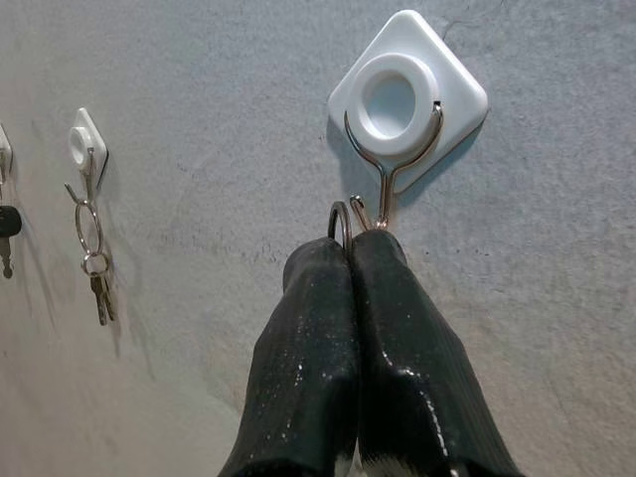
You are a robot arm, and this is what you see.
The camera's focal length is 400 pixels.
How far is the hook @ (x=392, y=177) from where the picture was taken? [centimeters] Answer: Approx. 12.2 cm.
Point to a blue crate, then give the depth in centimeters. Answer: I can't find the blue crate in this picture.
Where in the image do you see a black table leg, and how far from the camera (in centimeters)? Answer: I can't find the black table leg in this picture.
